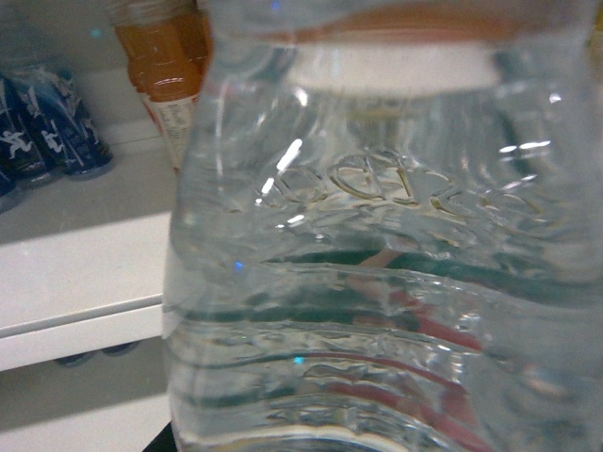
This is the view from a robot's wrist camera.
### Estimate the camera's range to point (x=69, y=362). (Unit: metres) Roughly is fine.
0.63 metres

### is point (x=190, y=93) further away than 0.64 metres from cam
no

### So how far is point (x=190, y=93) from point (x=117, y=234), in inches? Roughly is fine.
7 inches

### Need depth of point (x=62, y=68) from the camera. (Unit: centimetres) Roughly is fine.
45 centimetres

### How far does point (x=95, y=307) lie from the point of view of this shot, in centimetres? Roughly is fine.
31 centimetres

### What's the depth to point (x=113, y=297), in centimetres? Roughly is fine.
32 centimetres

